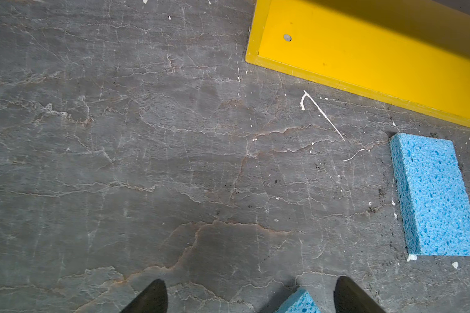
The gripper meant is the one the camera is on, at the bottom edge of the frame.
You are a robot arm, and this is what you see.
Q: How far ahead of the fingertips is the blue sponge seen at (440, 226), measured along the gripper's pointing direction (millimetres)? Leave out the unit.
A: 100
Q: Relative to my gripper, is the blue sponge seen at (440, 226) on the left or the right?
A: right
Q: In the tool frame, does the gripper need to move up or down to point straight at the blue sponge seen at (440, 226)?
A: down
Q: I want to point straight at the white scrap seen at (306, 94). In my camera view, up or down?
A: up
